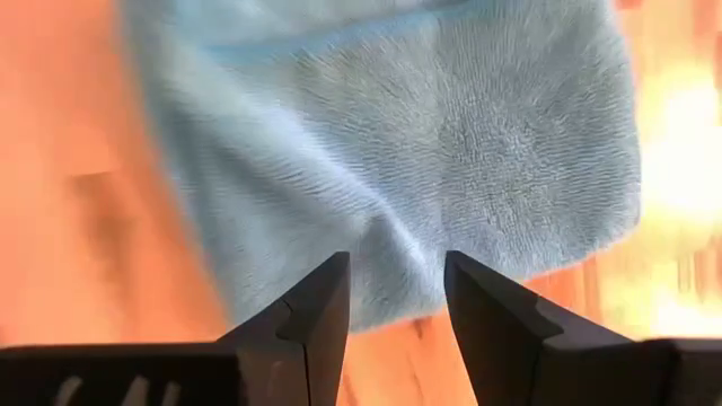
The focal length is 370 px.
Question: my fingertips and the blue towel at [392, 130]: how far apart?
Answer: 75 mm

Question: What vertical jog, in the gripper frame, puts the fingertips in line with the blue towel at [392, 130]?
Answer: 29 mm up

